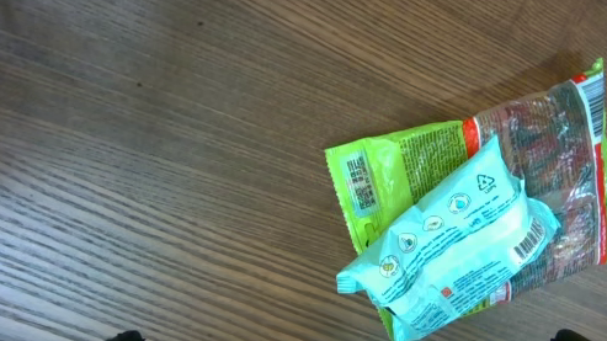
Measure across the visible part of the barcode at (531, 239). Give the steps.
Real span ≈ 2.3 cm
Edge pixels: (519, 257), (541, 226)
Span in pixels = sqrt((541 - 519)^2 + (257 - 226)^2) = 38 px
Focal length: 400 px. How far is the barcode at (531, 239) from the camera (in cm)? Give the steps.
Distance from the camera = focal length * real span / span in pixels = 400 * 2.3 / 38 = 24.2 cm
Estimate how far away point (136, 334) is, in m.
0.091
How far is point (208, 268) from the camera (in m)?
0.246
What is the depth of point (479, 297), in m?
0.243
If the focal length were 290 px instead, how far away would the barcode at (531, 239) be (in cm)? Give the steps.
Distance from the camera = focal length * real span / span in pixels = 290 * 2.3 / 38 = 17.6 cm
